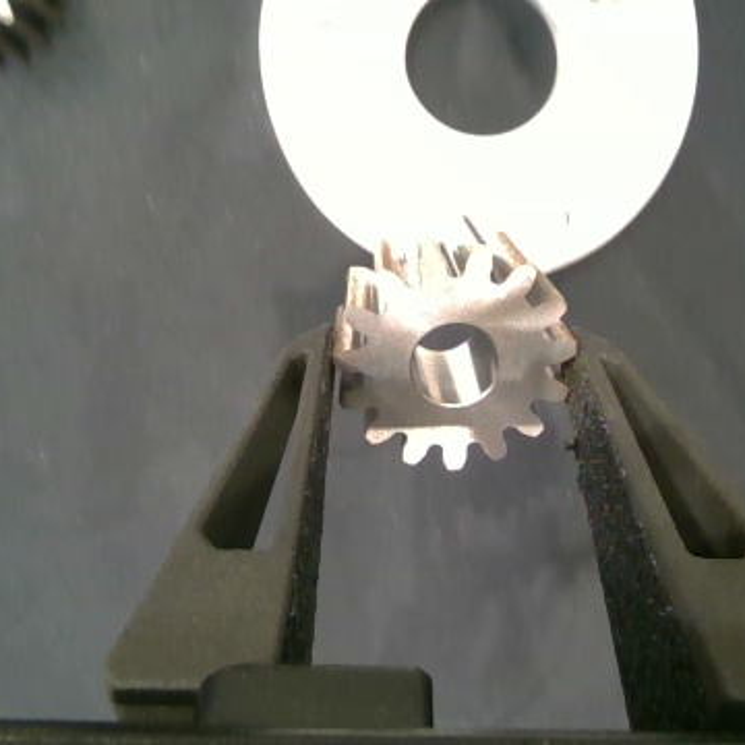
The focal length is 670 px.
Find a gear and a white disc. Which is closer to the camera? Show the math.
Gear: at (416, 319), depth ≈ 10.7 cm
White disc: at (553, 179), depth ≈ 21.3 cm
Comparison: 10.7 < 21.3
Closer to the camera: gear
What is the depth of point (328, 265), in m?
0.22
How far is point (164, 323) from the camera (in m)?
0.22
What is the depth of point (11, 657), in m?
0.23
